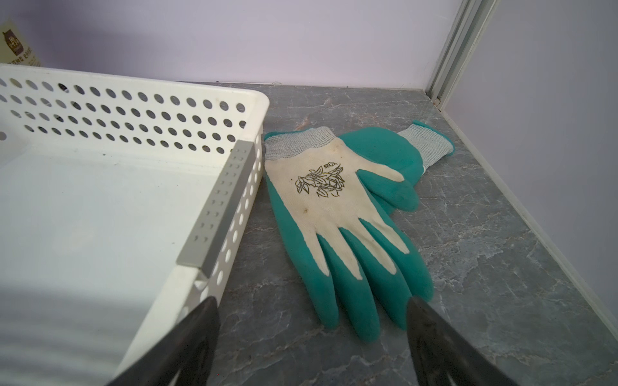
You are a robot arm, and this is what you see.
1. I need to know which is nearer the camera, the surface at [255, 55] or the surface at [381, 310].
The surface at [381, 310].
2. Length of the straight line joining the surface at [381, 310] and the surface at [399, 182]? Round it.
10 centimeters.
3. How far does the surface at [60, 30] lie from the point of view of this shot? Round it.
34 centimeters.
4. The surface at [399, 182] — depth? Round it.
19 centimeters.
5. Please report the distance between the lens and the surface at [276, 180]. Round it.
19 centimeters.
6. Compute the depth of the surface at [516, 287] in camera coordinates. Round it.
17 centimeters.
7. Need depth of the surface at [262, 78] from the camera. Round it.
39 centimeters.
